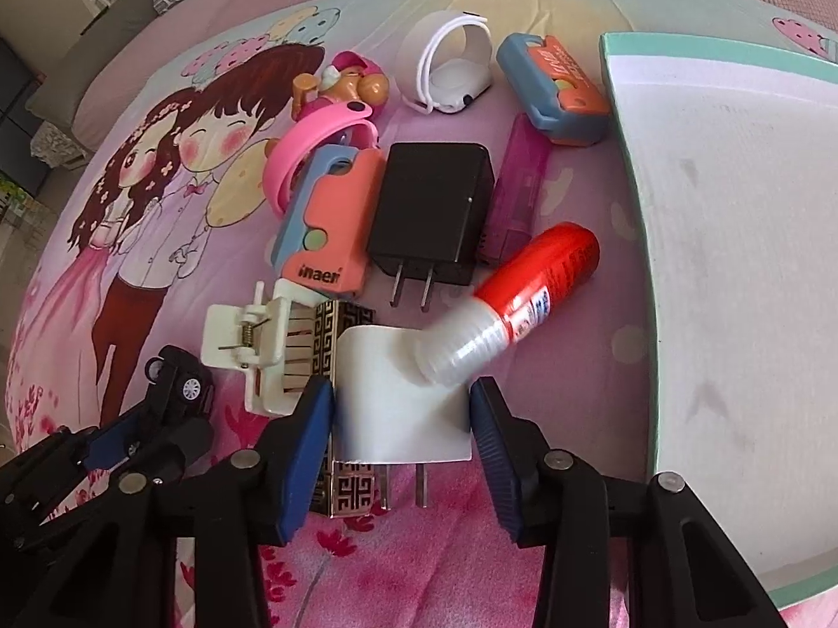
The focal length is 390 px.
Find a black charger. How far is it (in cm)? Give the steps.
Position in the image: (433, 210)
Edge pixels: (375, 210), (481, 236)
Size in pixels = sqrt((481 - 375)^2 + (236 - 210)^2) = 109 px
True size: about 4.2 cm
Depth = focal length * true size / size in pixels = 390 * 4.2 / 109 = 15.0 cm
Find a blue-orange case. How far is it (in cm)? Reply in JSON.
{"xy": [552, 90], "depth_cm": 14.2}
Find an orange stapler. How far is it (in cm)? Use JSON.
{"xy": [327, 222], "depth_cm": 16.0}
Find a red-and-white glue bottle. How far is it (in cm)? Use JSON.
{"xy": [525, 298], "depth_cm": 11.5}
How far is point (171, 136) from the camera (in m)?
0.294
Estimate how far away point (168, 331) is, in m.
0.197
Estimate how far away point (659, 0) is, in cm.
17.6
